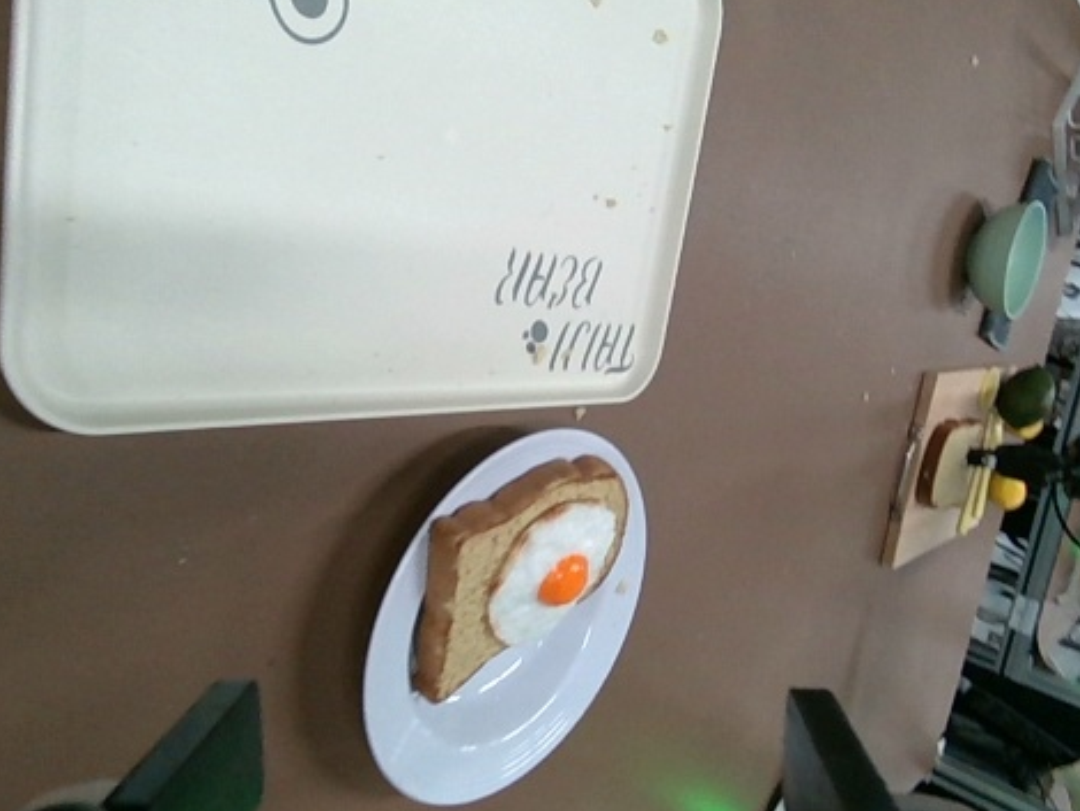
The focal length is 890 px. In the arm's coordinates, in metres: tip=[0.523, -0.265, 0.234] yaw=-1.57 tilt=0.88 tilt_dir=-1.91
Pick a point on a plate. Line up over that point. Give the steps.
Plate: pixel (495, 740)
Spot straight below the gripper: (41, 434)
Offset right in the picture ≈ 0.186 m
Offset up in the picture ≈ -0.247 m
Picture right, in the arm's axes = (cos(yaw), sin(yaw)) = (cos(-1.57), sin(-1.57)) = (0.001, -1.000)
Picture up, in the arm's axes = (-sin(yaw), cos(yaw)) = (1.000, 0.001)
Move = offset right * picture right + offset up * picture up = 0.186 * (0.001, -1.000) + (-0.247) * (1.000, 0.001) = (-0.247, -0.186) m
Target = tip + move = (0.523, -0.265) + (-0.247, -0.186) = (0.276, -0.451) m
Length of the move = sqrt((-0.247)^2 + (-0.186)^2) = 0.309 m
Lined up to begin with (within 0.02 m)? 0.309 >= 0.02, so no
